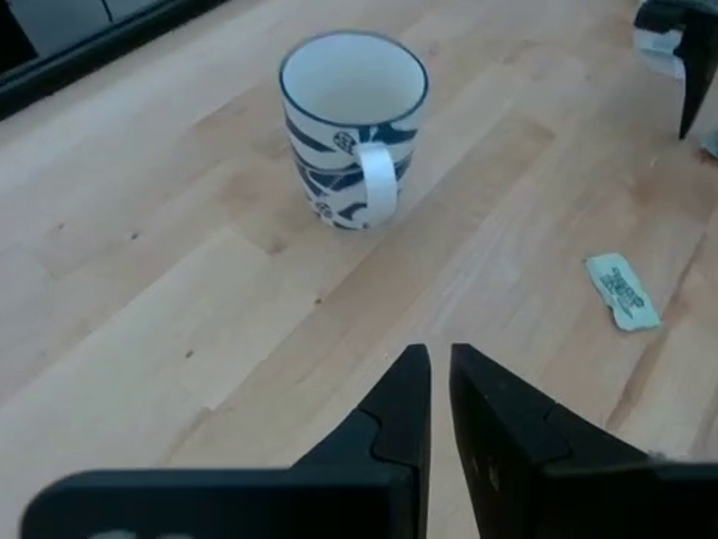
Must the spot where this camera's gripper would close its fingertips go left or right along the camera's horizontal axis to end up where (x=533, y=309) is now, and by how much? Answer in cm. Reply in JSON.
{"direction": "right", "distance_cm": 10.2}

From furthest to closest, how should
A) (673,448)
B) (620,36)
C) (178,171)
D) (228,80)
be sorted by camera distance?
(620,36), (228,80), (178,171), (673,448)

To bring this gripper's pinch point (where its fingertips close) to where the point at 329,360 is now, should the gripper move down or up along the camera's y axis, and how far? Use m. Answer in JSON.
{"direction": "down", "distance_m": 0.036}

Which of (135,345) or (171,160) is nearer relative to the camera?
(135,345)

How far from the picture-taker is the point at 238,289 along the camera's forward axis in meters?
0.327

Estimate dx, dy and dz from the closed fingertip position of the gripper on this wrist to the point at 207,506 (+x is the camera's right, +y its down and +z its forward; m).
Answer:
(-0.029, -0.003, -0.072)

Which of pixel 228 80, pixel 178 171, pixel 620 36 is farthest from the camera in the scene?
pixel 620 36

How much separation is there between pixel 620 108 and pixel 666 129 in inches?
1.79

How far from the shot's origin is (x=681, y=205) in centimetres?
37.7

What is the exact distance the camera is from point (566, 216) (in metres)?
0.368

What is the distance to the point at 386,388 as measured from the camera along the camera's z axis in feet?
0.266

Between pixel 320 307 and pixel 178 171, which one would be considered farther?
pixel 178 171

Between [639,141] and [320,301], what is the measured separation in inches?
12.60

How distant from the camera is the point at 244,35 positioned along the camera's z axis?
18.38 inches

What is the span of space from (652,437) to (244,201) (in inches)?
12.44

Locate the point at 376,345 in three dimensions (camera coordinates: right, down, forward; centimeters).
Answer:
(1.1, 4.8, 30.9)

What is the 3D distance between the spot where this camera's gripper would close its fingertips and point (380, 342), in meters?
0.203

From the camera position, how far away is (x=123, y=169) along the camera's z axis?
377 mm

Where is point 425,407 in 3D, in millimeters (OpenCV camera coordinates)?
(11, 22, 76)

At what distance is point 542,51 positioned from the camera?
0.476 m

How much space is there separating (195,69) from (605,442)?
462mm

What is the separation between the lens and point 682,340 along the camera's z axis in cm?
31.5

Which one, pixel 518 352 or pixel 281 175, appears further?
pixel 281 175

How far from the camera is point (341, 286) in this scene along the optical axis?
1.084 feet

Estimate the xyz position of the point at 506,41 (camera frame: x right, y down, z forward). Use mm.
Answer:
(150, -231, 482)

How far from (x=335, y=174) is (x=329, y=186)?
1.5cm

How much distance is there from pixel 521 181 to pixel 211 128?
0.837 feet
